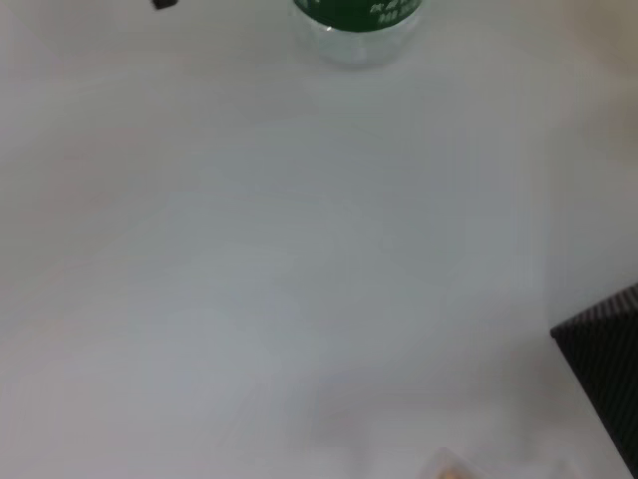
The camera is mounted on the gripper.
the surface at [513, 362] z-depth	23 cm
viewer distance to the surface at [587, 126]	26 cm
the surface at [330, 415] depth	22 cm
the surface at [441, 217] observed depth	24 cm
